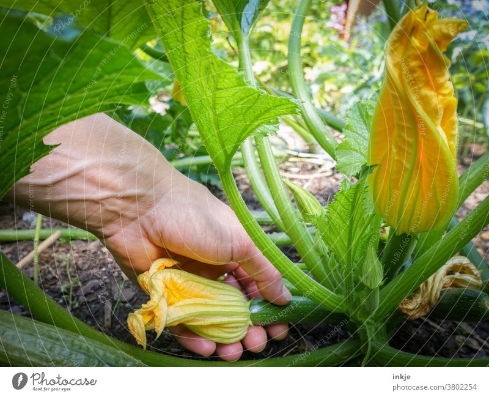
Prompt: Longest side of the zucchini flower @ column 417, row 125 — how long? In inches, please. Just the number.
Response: 4.7

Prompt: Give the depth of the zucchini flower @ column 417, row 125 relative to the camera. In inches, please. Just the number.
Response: 13.6

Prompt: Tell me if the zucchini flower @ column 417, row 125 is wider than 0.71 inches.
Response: yes

